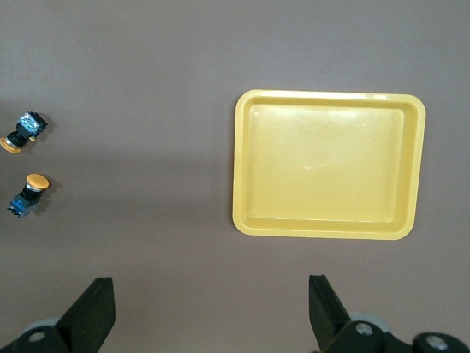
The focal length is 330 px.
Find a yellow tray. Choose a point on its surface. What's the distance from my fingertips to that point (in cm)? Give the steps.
Where the fingertips would meet: pixel (212, 282), depth: about 16.4 cm
Yellow tray: pixel (326, 230), depth: about 61.2 cm
Forward = object depth - fingertip depth = 61.2 - 16.4 = 44.8 cm
Right of the fingertips: about 18.2 cm
Down from the fingertips: about 6.8 cm
Straight-line distance = sqrt(forward^2 + right^2 + down^2) = sqrt(44.8^2 + 18.2^2 + 6.8^2) = 48.8 cm
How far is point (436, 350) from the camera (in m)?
0.092
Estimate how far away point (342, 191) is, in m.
0.626
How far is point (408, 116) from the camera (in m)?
0.596
